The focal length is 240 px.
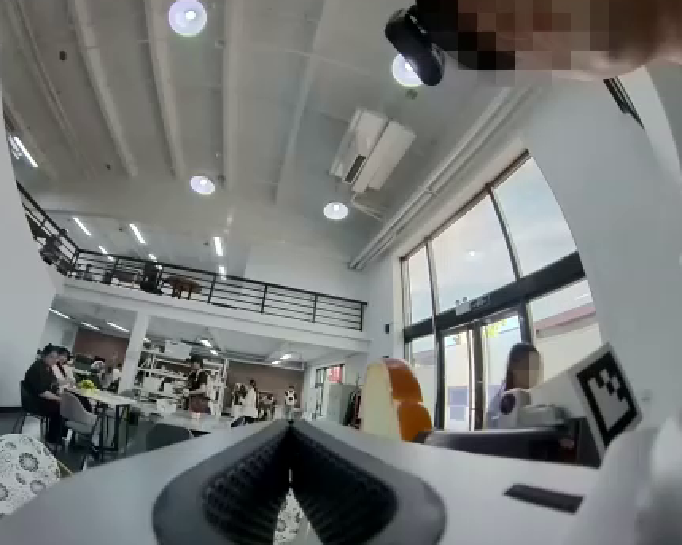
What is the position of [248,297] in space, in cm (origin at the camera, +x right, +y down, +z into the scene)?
(-224.5, 60.4, 555.5)

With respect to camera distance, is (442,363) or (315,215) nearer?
(442,363)

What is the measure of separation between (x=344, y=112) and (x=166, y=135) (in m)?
4.004

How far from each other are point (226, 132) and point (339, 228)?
3.833 meters

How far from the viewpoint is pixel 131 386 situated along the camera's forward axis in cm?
320.7

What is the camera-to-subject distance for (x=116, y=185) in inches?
191.14

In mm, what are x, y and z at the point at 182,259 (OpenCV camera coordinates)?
(-6081, -652, 7999)

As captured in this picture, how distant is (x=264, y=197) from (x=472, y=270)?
527.7 cm

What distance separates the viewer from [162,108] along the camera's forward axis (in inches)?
147.63

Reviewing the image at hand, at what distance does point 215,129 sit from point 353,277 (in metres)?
5.106

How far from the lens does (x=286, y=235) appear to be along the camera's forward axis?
6.348 meters

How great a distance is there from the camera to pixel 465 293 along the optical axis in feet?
12.987

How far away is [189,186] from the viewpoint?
224.81 inches

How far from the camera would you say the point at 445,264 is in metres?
4.579

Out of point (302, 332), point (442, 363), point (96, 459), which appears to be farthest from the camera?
point (302, 332)

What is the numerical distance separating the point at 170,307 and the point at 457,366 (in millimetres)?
5612

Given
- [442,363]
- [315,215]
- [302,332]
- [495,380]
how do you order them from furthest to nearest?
[315,215] > [302,332] > [442,363] > [495,380]

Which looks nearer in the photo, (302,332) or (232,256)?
(302,332)

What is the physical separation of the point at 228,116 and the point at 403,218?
411.7 centimetres

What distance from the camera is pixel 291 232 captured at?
21.102 ft

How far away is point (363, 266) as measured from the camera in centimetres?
680.7

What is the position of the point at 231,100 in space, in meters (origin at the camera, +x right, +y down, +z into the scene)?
(-1.939, -3.483, 3.958)

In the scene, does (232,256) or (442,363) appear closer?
(442,363)
